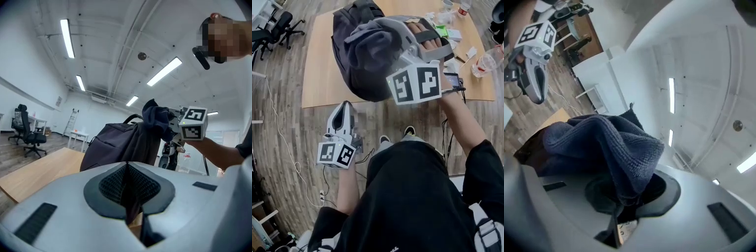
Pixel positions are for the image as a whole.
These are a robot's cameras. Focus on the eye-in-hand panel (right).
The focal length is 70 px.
Q1. What's the z-distance of the spot at (643, 114) from the camera? In m, please. Just the number.
A1. 3.97

Q2. What's the z-distance of the spot at (609, 79) from the camera? In m, please. Just the number.
A2. 2.73

Q3. What's the z-distance of the spot at (651, 76) from the camera? In m, please. Just the number.
A3. 2.92

Q4. What's the z-distance of the spot at (642, 83) from the camera? In m, please. Just the number.
A4. 3.04

Q5. What's the z-distance of the spot at (666, 104) from the camera? In m, please. Just the number.
A5. 3.33

Q6. What's the z-distance of the spot at (699, 148) from the camera? In m, please. Just the number.
A6. 2.23

